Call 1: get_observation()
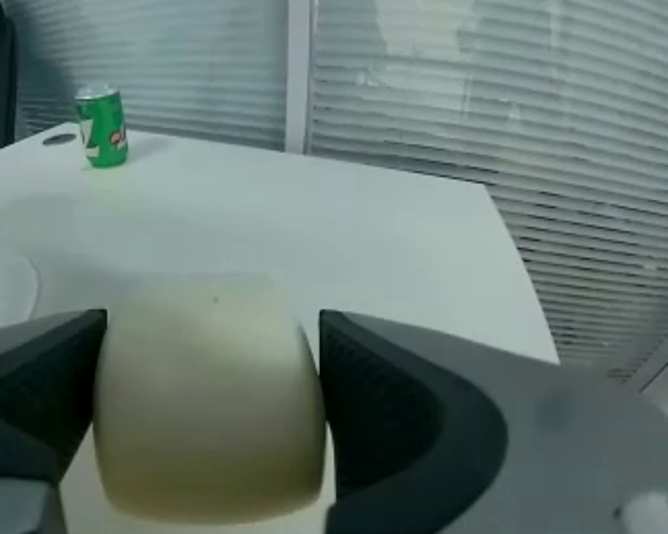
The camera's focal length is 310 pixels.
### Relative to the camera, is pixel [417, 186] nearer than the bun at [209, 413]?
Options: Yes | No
No

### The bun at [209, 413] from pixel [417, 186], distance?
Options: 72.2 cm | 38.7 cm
38.7 cm

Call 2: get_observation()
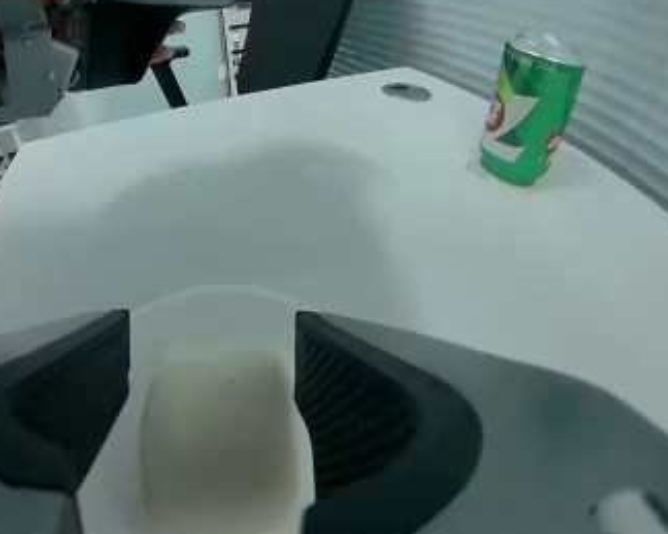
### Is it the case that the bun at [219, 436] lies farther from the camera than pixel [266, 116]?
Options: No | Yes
No

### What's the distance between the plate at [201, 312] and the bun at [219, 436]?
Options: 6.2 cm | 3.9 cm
6.2 cm

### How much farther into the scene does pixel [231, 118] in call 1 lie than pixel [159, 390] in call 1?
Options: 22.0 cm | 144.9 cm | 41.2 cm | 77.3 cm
41.2 cm

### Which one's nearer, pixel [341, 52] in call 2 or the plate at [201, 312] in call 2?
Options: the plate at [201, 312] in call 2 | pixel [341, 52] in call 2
the plate at [201, 312] in call 2

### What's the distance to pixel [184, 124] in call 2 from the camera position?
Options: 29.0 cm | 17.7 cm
29.0 cm

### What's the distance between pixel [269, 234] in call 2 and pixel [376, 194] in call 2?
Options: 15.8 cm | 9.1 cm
9.1 cm

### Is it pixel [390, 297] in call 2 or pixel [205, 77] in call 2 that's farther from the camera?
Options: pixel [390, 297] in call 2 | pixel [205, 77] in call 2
pixel [205, 77] in call 2

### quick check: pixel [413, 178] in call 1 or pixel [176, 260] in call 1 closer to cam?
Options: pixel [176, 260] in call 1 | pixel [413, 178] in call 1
pixel [176, 260] in call 1

